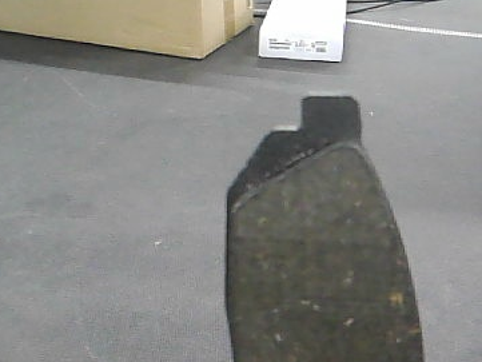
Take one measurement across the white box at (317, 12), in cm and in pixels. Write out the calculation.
Physical size ≈ 13.4 cm
Edges: (269, 9), (345, 15)
Apparent size = sqrt((345 - 269)^2 + (15 - 9)^2) = 76 px
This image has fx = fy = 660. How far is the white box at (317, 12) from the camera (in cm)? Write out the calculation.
Depth = focal length * physical size / apparent size = 660 * 13.4 / 76 = 116.4 cm
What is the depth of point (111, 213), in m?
0.648
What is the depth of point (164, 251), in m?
0.598
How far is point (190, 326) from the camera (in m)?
0.512
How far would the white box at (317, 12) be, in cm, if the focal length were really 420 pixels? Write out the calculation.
Depth = focal length * physical size / apparent size = 420 * 13.4 / 76 = 74.1 cm
